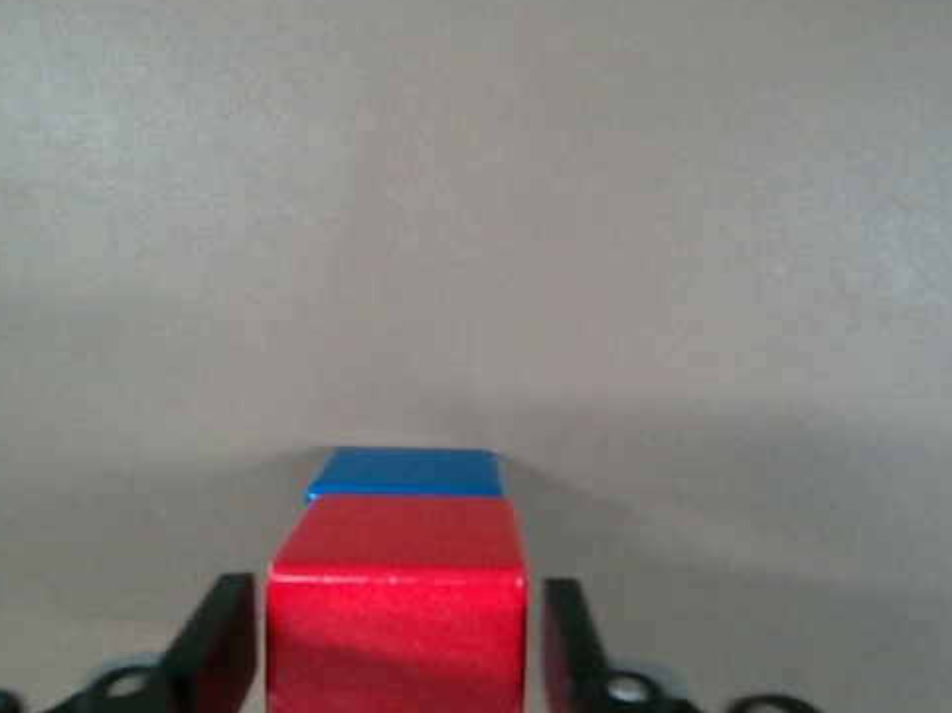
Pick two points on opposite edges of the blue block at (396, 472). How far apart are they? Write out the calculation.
Actual span ≈ 5.0 cm
Edge pixels: (318, 475), (497, 469)
Span in the image = sqrt((497 - 318)^2 + (475 - 469)^2) = 179 px
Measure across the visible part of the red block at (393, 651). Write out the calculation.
Actual span ≈ 4.6 cm
Edge pixels: (267, 651), (522, 651)
Span in the image = 522 - 267 = 255 px
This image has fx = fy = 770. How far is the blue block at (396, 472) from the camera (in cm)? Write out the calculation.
Depth = focal length * actual span / span in the image = 770 * 5.0 / 179 = 21.5 cm
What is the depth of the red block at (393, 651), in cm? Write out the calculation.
Depth = focal length * actual span / span in the image = 770 * 4.6 / 255 = 13.9 cm
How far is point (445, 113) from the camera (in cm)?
22.9
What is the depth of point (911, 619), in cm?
23.8
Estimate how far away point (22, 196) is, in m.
0.231
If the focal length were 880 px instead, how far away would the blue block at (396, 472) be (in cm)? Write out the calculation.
Depth = focal length * actual span / span in the image = 880 * 5.0 / 179 = 24.6 cm
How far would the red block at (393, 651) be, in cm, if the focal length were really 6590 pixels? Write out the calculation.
Depth = focal length * actual span / span in the image = 6590 * 4.6 / 255 = 118.9 cm
